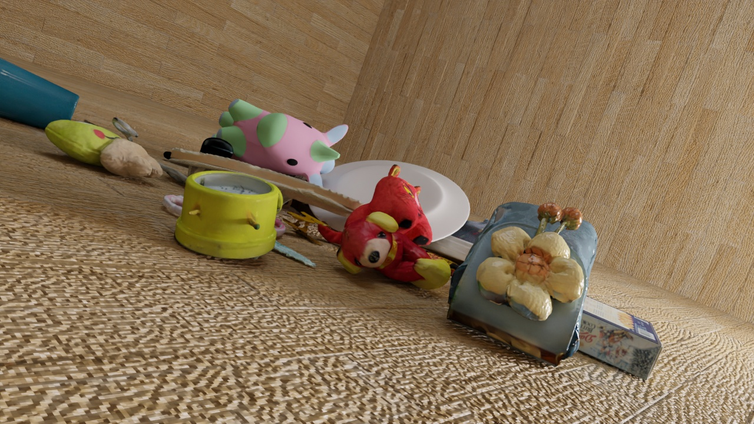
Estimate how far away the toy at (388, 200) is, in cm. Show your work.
Edge pixels: (374, 190), (432, 240)
Actual span parallel to the image plane ≈ 9.2 cm
Span in the image = sqrt((432 - 374)^2 + (240 - 190)^2) = 77 px
Focal length ≈ 540 px
Distance from the camera = focal length * actual span / span in the image = 540 * 9.2 / 77 = 64.5 cm
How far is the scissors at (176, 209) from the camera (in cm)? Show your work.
Edge pixels: (163, 205), (314, 262)
Actual span parallel to the image plane ≈ 16.0 cm
Span in the image = sqrt((314 - 163)^2 + (262 - 205)^2) = 161 px
Distance from the camera = focal length * actual span / span in the image = 540 * 16.0 / 161 = 53.7 cm
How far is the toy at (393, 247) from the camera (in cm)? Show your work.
Edge pixels: (340, 239), (450, 264)
Actual span parallel to the image plane ≈ 11.7 cm
Span in the image = sqrt((450 - 340)^2 + (264 - 239)^2) = 113 px
Distance from the camera = focal length * actual span / span in the image = 540 * 11.7 / 113 = 55.9 cm
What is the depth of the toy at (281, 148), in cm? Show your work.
Edge pixels: (219, 119), (340, 156)
Actual span parallel to the image plane ≈ 19.1 cm
Span in the image = sqrt((340 - 219)^2 + (156 - 119)^2) = 127 px
Distance from the camera = focal length * actual span / span in the image = 540 * 19.1 / 127 = 81.2 cm
